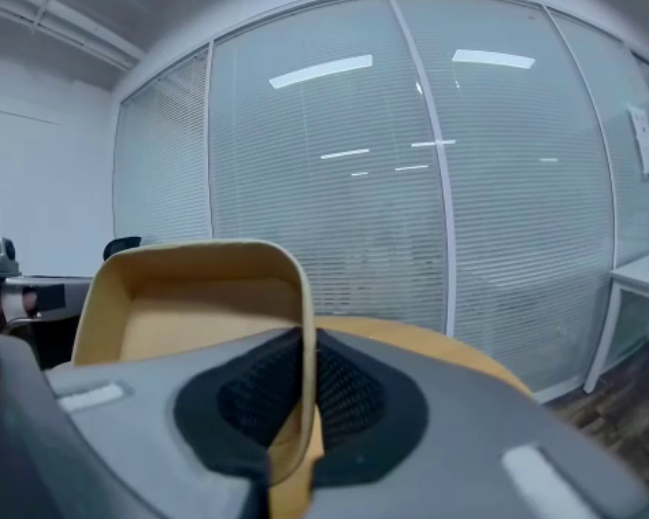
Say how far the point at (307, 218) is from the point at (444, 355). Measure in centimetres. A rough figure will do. Around 69 cm
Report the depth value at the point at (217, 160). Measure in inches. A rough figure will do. Around 36 in
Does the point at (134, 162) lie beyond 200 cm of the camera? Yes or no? No
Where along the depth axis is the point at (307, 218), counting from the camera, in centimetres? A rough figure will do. Around 87 cm
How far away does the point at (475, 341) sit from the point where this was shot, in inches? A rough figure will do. Around 32 in
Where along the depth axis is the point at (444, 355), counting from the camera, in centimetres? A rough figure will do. Around 53 cm
